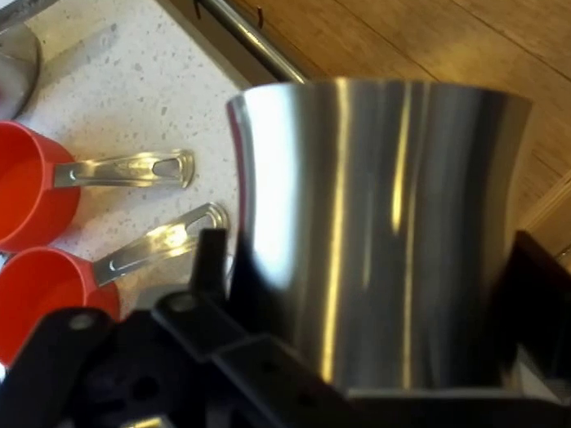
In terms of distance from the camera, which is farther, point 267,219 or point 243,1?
point 243,1

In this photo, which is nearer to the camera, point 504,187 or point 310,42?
point 504,187

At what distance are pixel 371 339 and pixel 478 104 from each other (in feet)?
0.167

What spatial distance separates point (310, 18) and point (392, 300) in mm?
1279

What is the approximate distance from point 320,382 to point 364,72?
1.210 m

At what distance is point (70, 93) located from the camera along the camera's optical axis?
1.176ft

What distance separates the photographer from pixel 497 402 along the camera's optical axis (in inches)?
3.91

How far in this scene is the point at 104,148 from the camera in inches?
13.17

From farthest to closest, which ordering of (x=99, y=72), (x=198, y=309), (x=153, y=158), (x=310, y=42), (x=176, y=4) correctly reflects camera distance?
(x=310, y=42)
(x=176, y=4)
(x=99, y=72)
(x=153, y=158)
(x=198, y=309)

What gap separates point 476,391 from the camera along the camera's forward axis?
0.125 m

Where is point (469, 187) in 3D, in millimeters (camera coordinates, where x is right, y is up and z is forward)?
(37, 5, 123)

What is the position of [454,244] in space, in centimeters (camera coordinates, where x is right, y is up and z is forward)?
(3.4, -0.6, 12.3)

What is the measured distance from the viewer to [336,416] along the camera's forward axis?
84 millimetres

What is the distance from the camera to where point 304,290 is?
0.124m

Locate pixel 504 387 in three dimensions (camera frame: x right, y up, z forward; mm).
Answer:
(46, -37, 132)

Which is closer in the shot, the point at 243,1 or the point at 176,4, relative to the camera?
the point at 176,4

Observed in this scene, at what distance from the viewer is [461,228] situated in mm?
123

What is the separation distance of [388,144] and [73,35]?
12.09 inches

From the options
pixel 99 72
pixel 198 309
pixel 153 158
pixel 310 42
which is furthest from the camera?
pixel 310 42

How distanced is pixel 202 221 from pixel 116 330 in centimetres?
17.2

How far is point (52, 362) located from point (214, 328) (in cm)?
2.9

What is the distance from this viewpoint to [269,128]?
12.7 cm

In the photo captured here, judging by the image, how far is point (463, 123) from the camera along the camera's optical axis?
11.9cm
